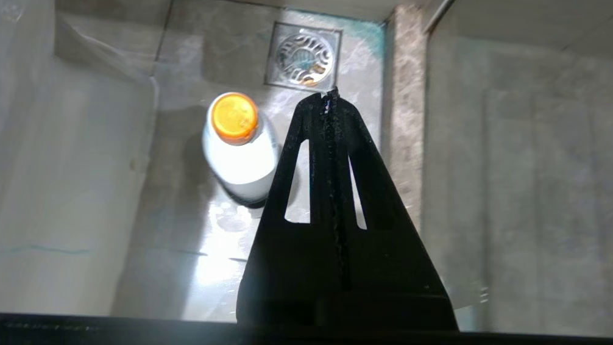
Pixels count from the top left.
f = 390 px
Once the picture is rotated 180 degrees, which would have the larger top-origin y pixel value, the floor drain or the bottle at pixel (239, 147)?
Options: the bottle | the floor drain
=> the floor drain
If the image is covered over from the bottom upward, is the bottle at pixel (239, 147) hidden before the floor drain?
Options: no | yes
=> yes
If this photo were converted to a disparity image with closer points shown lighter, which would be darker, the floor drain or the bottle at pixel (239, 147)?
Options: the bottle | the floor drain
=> the floor drain
